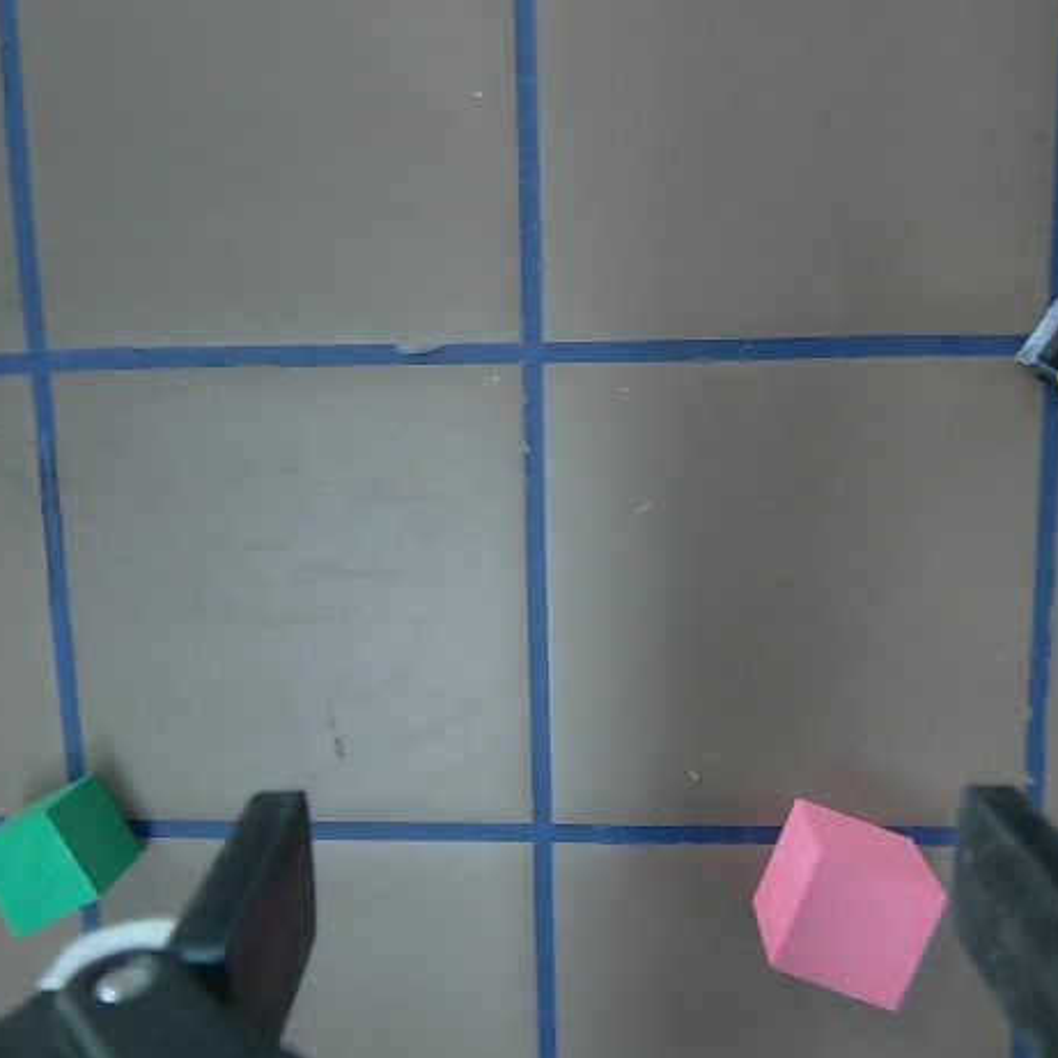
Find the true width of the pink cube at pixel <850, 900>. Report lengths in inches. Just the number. 3
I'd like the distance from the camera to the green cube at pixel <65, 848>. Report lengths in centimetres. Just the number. 51
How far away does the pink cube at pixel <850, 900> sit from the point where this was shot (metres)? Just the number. 0.47
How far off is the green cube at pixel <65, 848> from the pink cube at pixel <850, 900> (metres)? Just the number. 0.36
